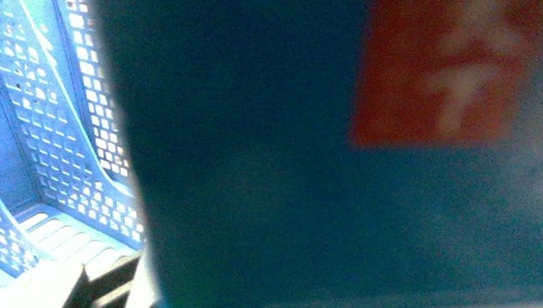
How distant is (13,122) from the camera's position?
315mm

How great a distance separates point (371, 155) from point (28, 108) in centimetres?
38.3

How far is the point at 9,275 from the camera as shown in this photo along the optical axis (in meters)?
0.284

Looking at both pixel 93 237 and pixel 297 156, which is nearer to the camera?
pixel 297 156

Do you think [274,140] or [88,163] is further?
[88,163]

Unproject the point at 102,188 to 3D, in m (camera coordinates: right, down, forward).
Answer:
(-0.182, 0.037, 0.305)

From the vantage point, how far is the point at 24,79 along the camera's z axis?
0.943 feet

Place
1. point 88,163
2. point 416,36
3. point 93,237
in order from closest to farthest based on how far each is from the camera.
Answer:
point 416,36, point 88,163, point 93,237

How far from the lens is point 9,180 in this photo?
33.2 centimetres

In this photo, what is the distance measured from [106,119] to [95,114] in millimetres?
17

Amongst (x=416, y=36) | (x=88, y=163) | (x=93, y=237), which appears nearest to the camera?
(x=416, y=36)

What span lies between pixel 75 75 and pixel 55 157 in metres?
0.107

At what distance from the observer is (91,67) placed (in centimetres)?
35.3

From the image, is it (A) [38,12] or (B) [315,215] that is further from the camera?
(A) [38,12]

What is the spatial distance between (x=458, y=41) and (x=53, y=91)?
0.346 meters

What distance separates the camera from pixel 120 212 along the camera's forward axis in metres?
0.308

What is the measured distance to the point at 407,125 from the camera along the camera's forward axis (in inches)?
1.76

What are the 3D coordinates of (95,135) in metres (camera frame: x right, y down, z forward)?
(-0.243, -0.025, 0.388)

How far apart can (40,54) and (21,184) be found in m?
0.173

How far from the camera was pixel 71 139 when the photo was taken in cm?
29.6

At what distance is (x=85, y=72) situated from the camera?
1.162ft

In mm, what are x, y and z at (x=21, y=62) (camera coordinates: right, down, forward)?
(-248, -91, 280)

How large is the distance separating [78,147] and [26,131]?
0.265 feet
